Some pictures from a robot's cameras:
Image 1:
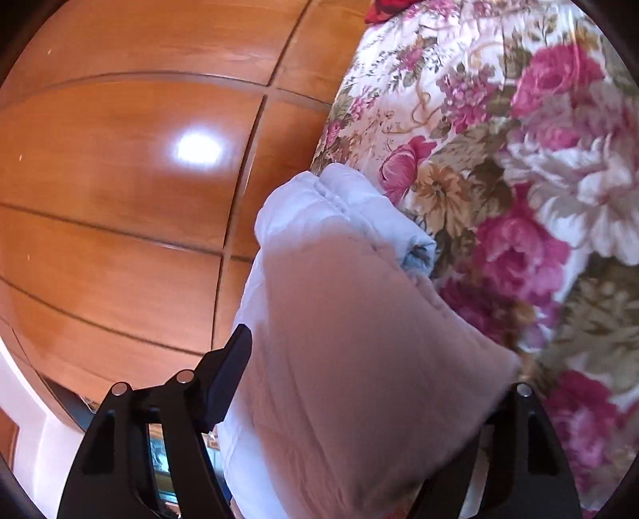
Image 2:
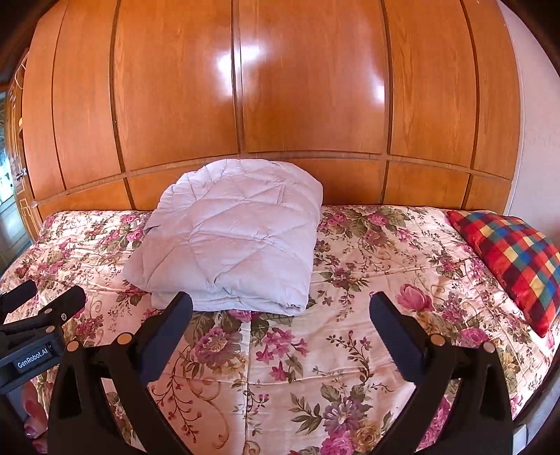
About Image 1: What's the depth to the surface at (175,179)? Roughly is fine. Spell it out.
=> forty-four centimetres
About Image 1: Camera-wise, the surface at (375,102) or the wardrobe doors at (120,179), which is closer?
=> the surface at (375,102)
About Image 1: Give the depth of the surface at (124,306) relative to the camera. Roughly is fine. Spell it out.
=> fifty-five centimetres
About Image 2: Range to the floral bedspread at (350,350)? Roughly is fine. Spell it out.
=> twenty-one centimetres
